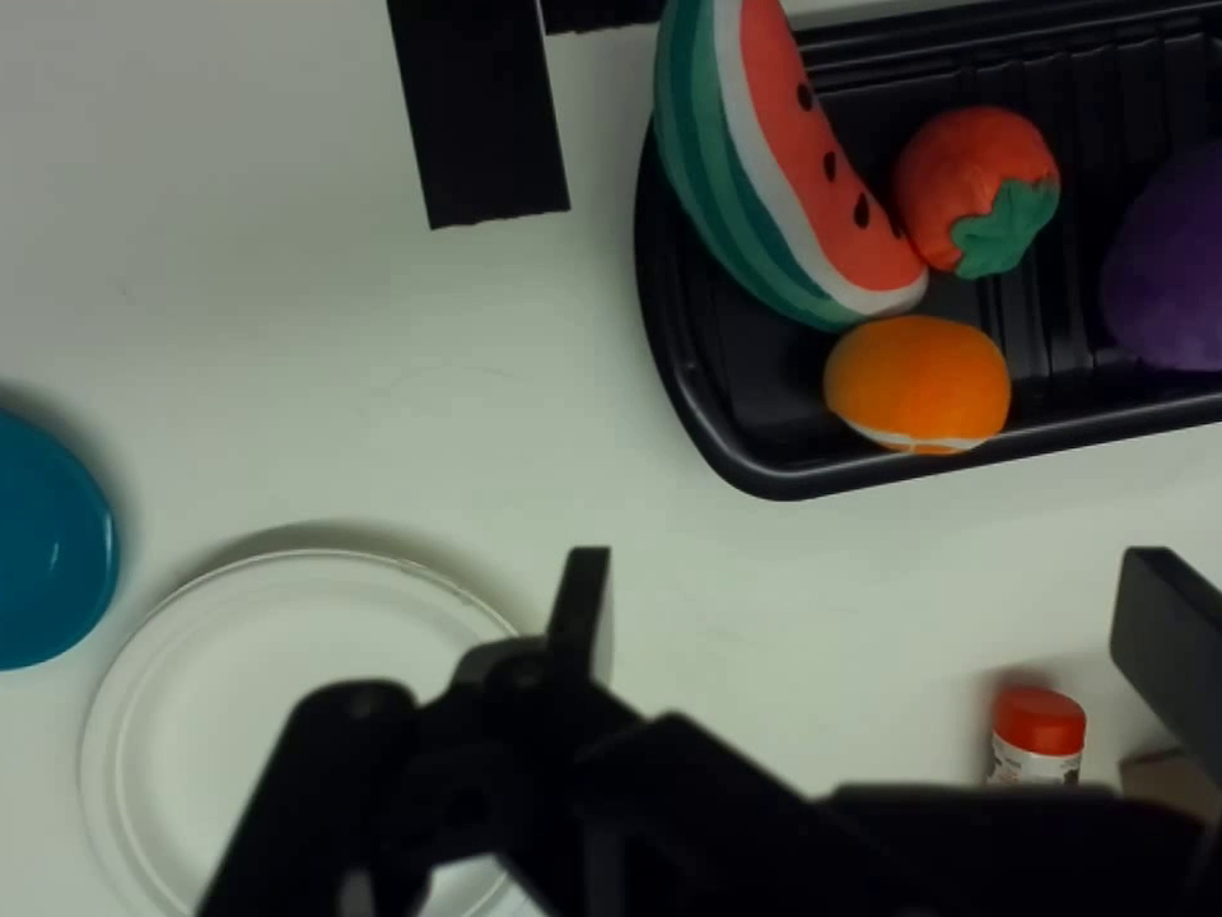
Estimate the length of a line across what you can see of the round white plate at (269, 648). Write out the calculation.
Actual span ≈ 15.3 cm
Opposite edges: (90, 834), (403, 562)
Apparent span = √((403 − 90)² + (834 − 562)²) = 415 px
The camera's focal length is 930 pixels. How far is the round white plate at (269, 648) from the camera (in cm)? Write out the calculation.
Depth = focal length × actual span ÷ apparent span = 930 × 15.3 ÷ 415 = 34.3 cm
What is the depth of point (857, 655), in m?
0.375
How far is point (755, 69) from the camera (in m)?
0.255
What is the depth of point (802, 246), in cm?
27.9
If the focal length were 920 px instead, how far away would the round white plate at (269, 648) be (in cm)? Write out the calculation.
Depth = focal length × actual span ÷ apparent span = 920 × 15.3 ÷ 415 = 33.9 cm
